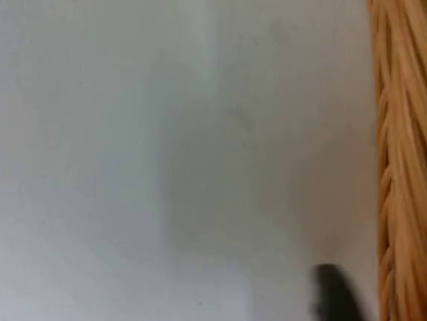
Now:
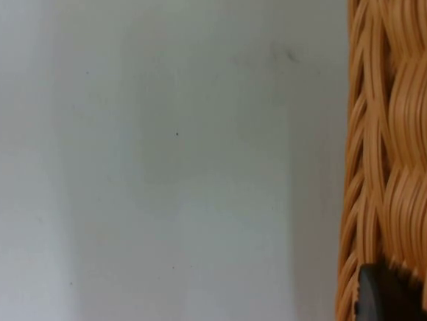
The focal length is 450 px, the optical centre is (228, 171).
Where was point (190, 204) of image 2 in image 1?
out of view
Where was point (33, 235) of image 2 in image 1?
out of view
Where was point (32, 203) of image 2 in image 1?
out of view
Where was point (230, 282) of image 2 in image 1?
out of view
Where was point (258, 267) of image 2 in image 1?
out of view
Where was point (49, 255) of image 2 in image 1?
out of view
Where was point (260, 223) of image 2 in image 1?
out of view
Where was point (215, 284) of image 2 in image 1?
out of view
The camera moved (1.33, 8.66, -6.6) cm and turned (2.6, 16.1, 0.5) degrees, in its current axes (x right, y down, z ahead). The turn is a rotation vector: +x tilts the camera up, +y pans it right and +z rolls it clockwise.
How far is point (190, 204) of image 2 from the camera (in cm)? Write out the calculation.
In image 1: out of view, so can't triangulate
Depth: about 22.4 cm
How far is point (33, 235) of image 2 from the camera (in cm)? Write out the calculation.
In image 1: out of view, so can't triangulate
Depth: about 19.7 cm
